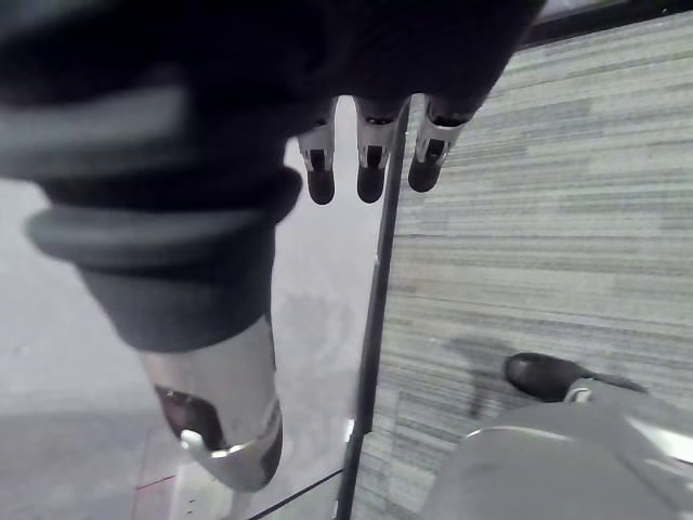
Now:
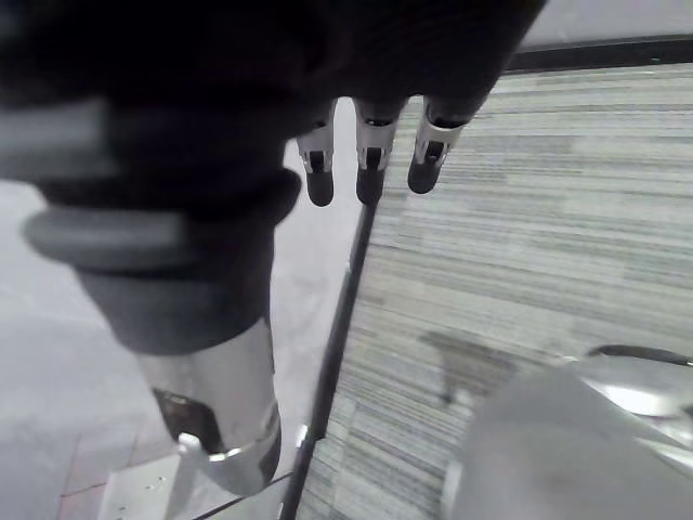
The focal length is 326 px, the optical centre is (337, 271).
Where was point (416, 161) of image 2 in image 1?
on the gripper
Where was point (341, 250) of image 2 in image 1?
[367, 242]
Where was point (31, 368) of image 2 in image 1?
[102, 363]
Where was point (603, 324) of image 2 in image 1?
[648, 281]
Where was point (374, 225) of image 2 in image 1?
[397, 217]
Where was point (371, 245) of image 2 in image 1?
[397, 236]
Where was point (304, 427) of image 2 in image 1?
[351, 422]
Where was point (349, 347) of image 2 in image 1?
[385, 338]
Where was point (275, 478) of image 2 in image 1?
[328, 472]
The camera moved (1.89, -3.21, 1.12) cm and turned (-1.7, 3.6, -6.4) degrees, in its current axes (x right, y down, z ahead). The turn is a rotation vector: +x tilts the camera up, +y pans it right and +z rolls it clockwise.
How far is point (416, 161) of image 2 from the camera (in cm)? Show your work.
In image 1: it moves with the camera, so can't triangulate
Depth ~ 14.8 cm
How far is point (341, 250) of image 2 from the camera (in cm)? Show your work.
In image 1: (367, 242)
Lens distortion: small
With the camera's turn undone = (367, 242) rotated by (1.7, -3.6, 6.4) degrees = (350, 235)
Disparity in y = 235 - 250 = -15 px
Pixels from centre = 235 - 271 = -36 px
Depth = (focal length * move down - pixels from centre * move ahead) / disparity = (326 * (-3.21) - (-36) * 1.12) / (-15) = (-1046.46 - (-40.32)) / (-15) = -1006.14 / (-15) = 67.1 cm
